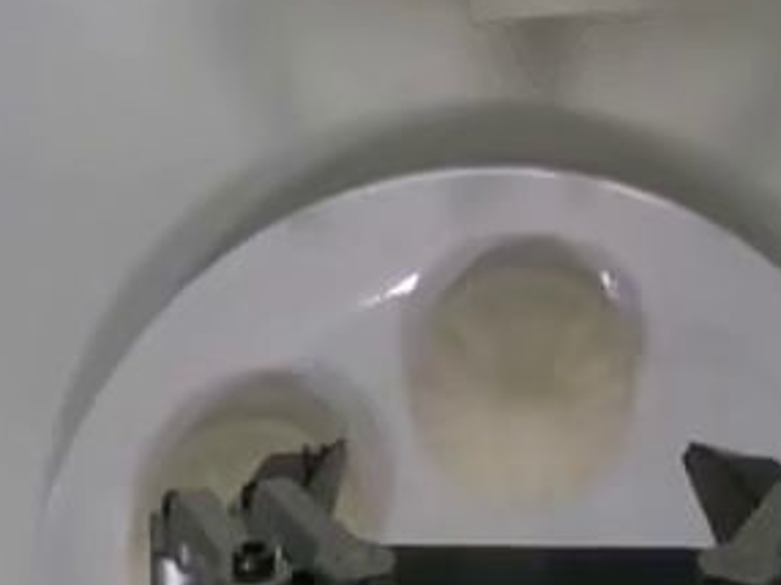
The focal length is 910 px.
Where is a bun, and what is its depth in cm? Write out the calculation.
Location: (528, 359)
Endpoints: (437, 462), (611, 288)
Apparent size = sqrt((611 - 437)^2 + (462 - 288)^2) = 246 px
Actual size ≈ 8.7 cm
Depth = focal length * actual size / apparent size = 910 * 8.7 / 246 = 32.2 cm
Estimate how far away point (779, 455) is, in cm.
32.9
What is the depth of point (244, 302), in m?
0.299
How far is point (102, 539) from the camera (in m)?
0.298
